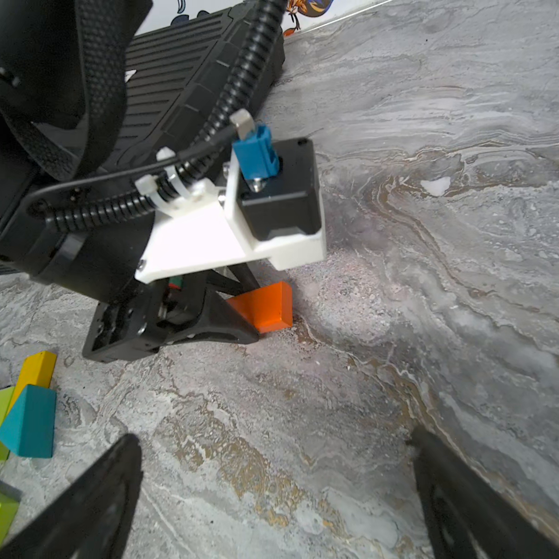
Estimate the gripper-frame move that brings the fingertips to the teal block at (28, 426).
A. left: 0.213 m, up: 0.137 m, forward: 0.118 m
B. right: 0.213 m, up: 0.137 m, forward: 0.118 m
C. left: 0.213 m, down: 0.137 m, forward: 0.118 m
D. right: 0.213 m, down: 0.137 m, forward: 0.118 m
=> C. left: 0.213 m, down: 0.137 m, forward: 0.118 m
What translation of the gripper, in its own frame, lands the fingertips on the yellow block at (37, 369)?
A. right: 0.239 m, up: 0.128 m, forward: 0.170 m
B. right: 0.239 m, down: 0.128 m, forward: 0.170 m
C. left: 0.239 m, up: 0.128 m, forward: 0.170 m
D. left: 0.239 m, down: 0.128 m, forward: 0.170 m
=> D. left: 0.239 m, down: 0.128 m, forward: 0.170 m
